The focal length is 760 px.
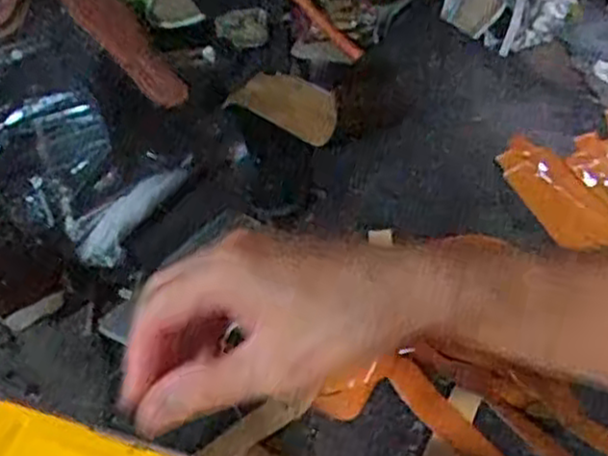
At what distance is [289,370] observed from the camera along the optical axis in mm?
333

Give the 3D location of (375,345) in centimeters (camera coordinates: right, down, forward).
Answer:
(3.1, 5.1, 33.4)

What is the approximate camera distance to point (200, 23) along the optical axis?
1122 millimetres

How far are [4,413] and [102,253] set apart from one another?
1.501 feet

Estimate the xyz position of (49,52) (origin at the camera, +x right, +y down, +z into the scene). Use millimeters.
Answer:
(-309, -213, 916)

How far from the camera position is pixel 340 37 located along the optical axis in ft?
3.705

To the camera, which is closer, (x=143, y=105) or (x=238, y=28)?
(x=143, y=105)

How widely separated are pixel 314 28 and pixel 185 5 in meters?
0.195

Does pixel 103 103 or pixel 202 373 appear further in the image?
pixel 103 103

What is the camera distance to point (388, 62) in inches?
42.90

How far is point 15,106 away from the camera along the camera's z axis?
35.44 inches

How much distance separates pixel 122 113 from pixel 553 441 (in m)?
0.608

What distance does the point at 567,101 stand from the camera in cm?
101.7

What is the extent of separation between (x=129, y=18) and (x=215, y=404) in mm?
760

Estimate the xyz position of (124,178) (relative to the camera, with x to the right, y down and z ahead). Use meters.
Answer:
(-0.209, -0.058, 0.883)

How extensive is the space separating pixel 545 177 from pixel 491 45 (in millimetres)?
275

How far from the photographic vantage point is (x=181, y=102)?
932 mm

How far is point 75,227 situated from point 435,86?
1.685 ft

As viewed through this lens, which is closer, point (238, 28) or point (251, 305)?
point (251, 305)

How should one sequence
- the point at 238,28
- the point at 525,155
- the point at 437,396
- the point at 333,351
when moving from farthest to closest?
1. the point at 238,28
2. the point at 525,155
3. the point at 437,396
4. the point at 333,351

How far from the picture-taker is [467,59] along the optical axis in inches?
42.02

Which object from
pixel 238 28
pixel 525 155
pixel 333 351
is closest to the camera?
pixel 333 351

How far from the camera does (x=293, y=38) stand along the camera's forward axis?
1.123m
